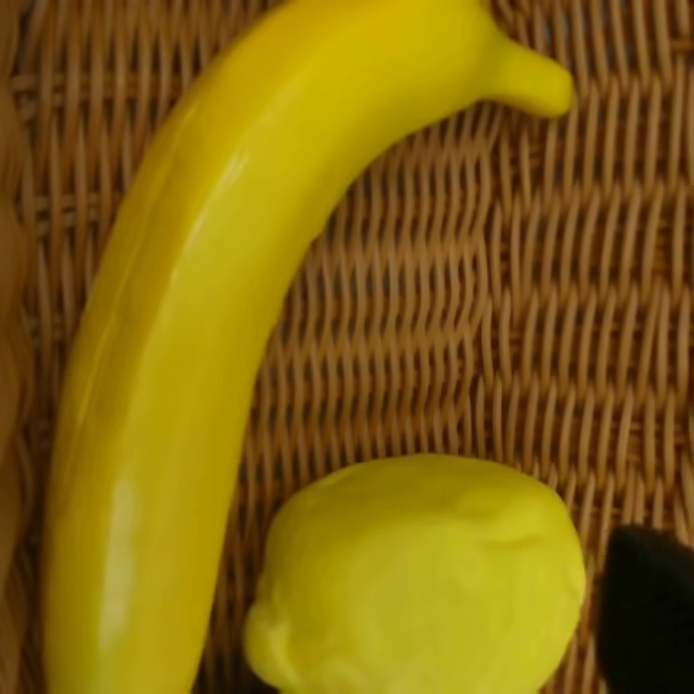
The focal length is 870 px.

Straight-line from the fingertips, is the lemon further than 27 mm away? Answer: Yes
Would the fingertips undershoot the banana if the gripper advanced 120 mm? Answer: No
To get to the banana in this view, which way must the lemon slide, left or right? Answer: Left
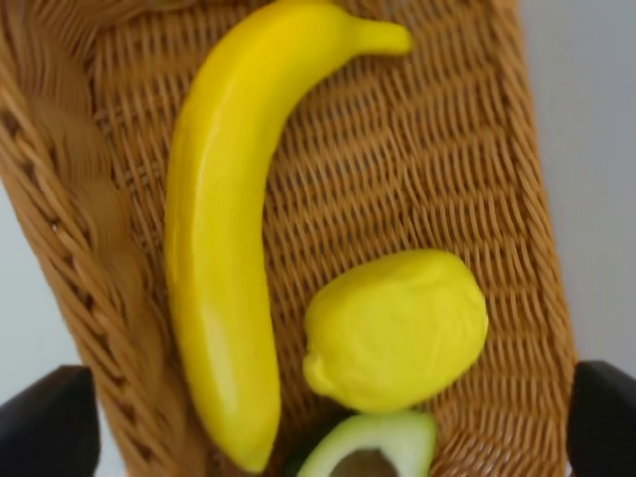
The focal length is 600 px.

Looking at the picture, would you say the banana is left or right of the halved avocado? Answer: Left
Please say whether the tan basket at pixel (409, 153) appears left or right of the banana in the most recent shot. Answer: Right
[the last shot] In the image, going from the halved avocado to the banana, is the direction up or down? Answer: Up
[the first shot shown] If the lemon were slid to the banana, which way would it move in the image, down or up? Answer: Up
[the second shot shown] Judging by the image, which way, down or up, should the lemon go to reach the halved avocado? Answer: Down
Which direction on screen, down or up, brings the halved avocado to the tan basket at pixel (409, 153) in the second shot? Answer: Up
